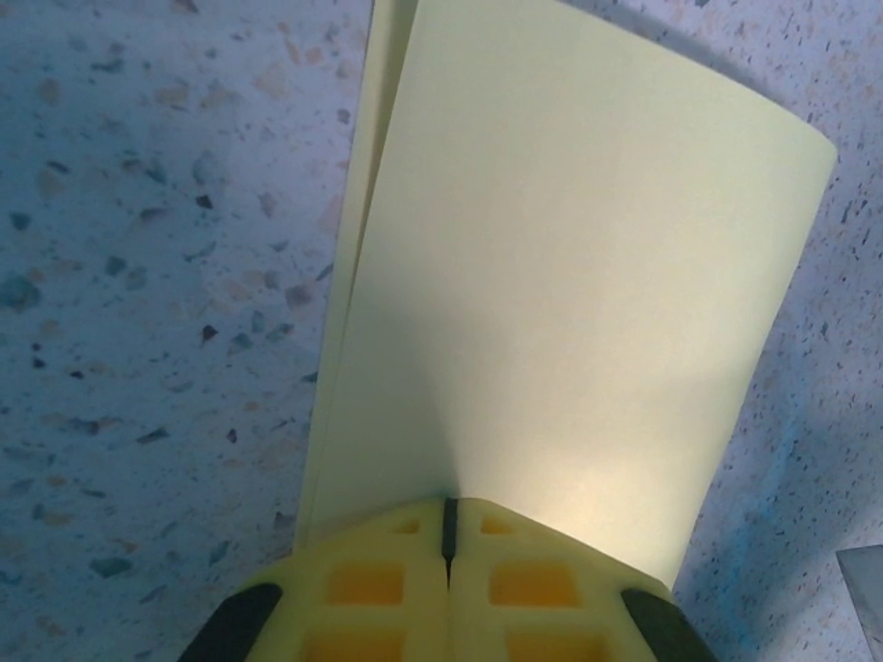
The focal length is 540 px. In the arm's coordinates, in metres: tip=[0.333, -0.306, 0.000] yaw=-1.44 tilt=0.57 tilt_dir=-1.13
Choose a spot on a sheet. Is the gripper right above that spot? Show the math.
Sheet: at (566, 277)
Going straight down, the gripper lands at: (446, 524)
Error right in the image ≈ 0.025 m
Error up in the image ≈ 0.041 m
Image right, in the arm's axes = (cos(yaw), sin(yaw)) = (cos(-1.44), sin(-1.44)) = (0.130, -0.991)
Image up, in the arm's axes = (-sin(yaw), cos(yaw)) = (0.991, 0.130)
Move = error right × image right + error up × image up = 0.025 × (0.130, -0.991) + 0.041 × (0.991, 0.130) = (0.044, -0.019) m
New position = tip + move = (0.333, -0.306) + (0.044, -0.019) = (0.377, -0.325) m
Distance to move = √(0.044² + (-0.019)²) = 0.048 m
Lined up (within 0.02 m)? 0.048 ≥ 0.02, so no
